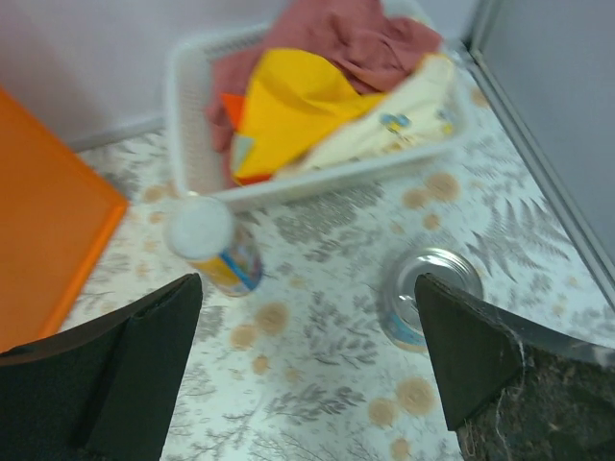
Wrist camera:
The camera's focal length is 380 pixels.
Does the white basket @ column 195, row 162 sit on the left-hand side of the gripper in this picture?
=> yes
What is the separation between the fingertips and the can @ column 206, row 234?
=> about 8.5 in
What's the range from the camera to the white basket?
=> about 17.9 in
